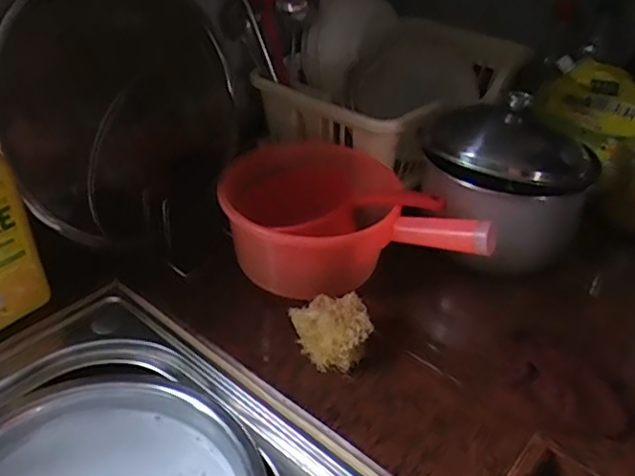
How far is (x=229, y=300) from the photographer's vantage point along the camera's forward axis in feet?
2.381

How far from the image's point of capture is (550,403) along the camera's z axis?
1.833 feet

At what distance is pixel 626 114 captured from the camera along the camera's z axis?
0.818 metres

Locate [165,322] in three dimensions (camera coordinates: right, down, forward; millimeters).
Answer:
(-174, 97, 672)

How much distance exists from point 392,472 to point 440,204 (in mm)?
299

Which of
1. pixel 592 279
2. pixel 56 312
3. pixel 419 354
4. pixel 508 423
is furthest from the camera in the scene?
pixel 592 279

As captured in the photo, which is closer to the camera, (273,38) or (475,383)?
(475,383)

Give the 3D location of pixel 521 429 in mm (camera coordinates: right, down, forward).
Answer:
(192, 180, 550)

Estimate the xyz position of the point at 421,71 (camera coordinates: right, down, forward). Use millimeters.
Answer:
(159, -256, 898)

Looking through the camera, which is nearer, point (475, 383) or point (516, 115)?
point (475, 383)

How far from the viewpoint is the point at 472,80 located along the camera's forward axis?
1.071 metres

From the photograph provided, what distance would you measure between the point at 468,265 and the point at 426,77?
31.2cm

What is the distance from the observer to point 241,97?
91.5 centimetres

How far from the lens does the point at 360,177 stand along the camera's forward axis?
0.763 meters

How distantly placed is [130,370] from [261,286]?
0.176 metres

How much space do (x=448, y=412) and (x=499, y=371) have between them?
0.072 meters

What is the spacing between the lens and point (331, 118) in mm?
807

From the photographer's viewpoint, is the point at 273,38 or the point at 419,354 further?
the point at 273,38

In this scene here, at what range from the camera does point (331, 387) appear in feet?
1.933

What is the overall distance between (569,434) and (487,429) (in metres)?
0.074

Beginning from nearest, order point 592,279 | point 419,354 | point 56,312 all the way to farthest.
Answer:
1. point 419,354
2. point 56,312
3. point 592,279

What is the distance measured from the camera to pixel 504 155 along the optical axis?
0.720 m

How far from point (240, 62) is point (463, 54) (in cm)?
44.9
